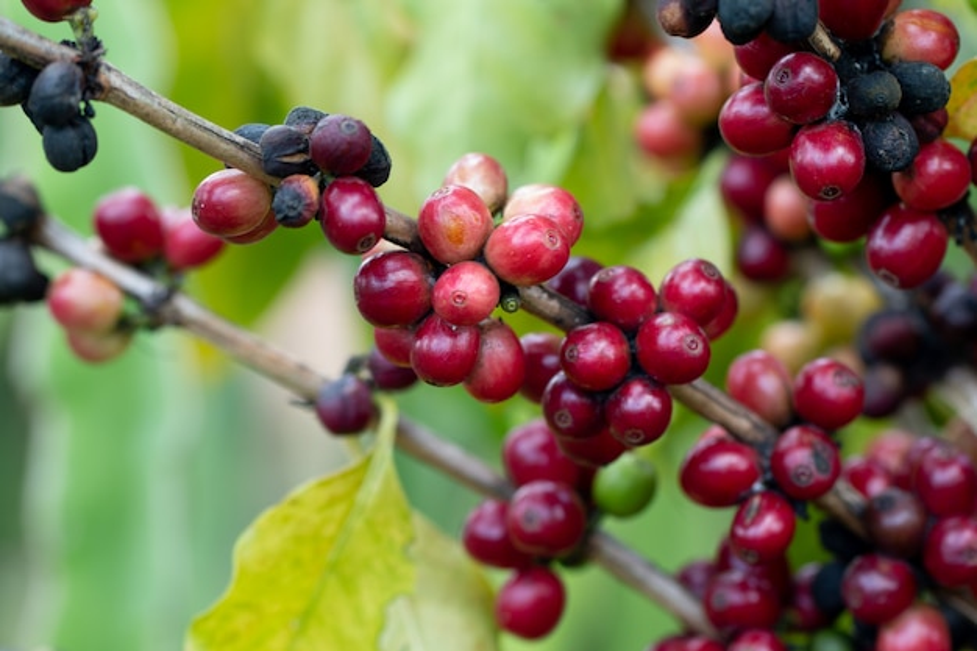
Q: Point (898, 236) is how far from the camera (millimetres)?
A: 334 millimetres
Q: Depth of the coffee cherry near (526, 250) from the viewer (millimetres)?
A: 308 millimetres
Q: I need to know: is the red coffee cherry near (531, 603) nearer the camera than the cluster of coffee cherries near (303, 184) is? (Y/N)
A: N
Q: how far is it point (955, 297) to the cluster of coffee cherries near (303, 184)
Give it in millimetres.
A: 171 millimetres
Q: So how much further back is the ripe red berry near (547, 519) than point (252, 161), then (millimetres)?
A: 74 millimetres
Q: Which has the larger depth value, point (955, 297) or point (392, 284)?
A: point (955, 297)
